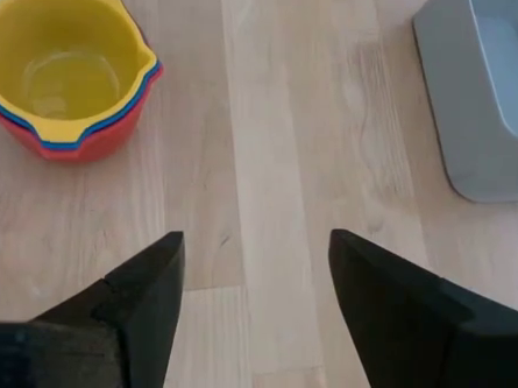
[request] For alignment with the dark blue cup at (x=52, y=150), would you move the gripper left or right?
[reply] left
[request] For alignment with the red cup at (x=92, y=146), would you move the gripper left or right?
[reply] left
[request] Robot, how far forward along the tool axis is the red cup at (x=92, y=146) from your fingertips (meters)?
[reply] about 0.088 meters
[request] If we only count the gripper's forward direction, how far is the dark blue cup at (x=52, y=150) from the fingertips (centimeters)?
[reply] about 6.9 centimeters
